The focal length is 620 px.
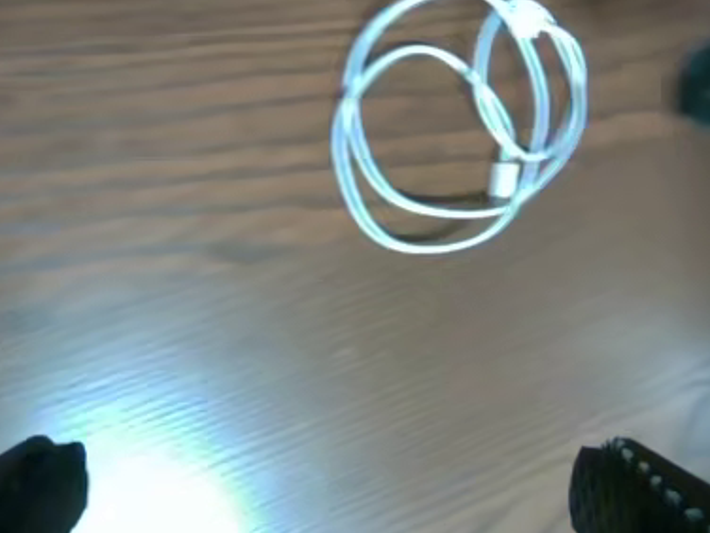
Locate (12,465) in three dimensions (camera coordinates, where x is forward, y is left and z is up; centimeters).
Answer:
(8.4, 4.8, -2.8)

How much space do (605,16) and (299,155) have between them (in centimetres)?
19.4

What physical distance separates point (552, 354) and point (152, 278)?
0.226 m

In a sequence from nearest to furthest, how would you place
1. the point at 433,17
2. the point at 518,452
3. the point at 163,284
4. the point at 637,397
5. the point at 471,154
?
the point at 163,284 → the point at 433,17 → the point at 471,154 → the point at 518,452 → the point at 637,397

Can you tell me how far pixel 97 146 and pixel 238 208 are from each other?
59 millimetres

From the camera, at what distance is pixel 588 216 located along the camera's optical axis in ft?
1.138

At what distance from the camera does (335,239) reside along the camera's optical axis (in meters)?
0.273

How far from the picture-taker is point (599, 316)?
0.365 meters

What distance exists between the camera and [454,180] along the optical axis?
29.9cm

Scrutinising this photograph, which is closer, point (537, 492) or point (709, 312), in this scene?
point (537, 492)

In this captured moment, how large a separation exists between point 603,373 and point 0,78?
1.129ft

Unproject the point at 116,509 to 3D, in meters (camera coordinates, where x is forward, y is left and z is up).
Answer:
(0.245, 0.097, -0.098)

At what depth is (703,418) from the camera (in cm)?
43.3

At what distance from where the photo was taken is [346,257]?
0.912 feet

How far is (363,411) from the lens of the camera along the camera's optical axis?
0.968 feet

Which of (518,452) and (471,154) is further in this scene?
(518,452)

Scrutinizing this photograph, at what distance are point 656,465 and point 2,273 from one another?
211mm

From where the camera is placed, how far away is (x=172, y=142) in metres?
0.233

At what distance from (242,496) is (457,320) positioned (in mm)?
133

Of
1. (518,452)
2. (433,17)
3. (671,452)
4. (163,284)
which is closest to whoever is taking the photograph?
(163,284)

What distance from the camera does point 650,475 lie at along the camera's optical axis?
0.085 m

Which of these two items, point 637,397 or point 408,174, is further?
point 637,397

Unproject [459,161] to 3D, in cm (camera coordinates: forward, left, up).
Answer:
(29.9, -5.0, 5.1)
